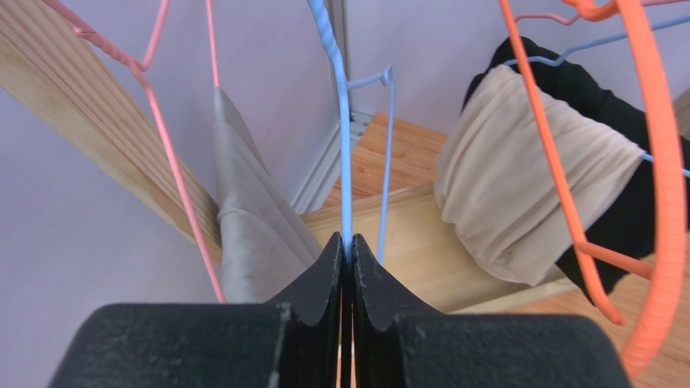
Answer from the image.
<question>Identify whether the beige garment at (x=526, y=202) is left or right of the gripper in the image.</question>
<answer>Right.</answer>
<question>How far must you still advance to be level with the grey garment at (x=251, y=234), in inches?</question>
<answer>About 3.1 in.</answer>
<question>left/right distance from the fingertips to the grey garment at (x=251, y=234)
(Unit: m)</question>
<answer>Left: 0.081 m.</answer>
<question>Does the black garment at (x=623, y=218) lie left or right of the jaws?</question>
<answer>Right.</answer>
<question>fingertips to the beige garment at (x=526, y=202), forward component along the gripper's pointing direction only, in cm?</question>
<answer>About 14.8 cm.</answer>
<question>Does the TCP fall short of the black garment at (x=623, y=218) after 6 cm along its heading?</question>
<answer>Yes.</answer>
